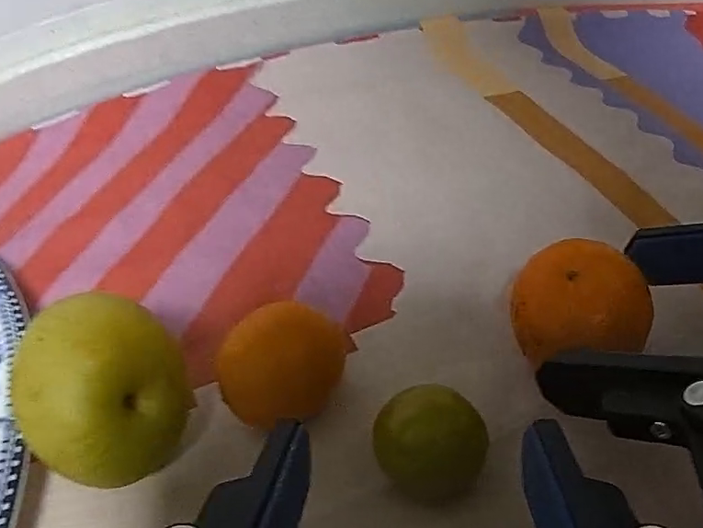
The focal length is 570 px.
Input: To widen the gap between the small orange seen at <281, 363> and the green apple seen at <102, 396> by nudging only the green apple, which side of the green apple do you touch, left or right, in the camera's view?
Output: Right
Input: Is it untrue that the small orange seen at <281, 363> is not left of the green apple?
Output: No
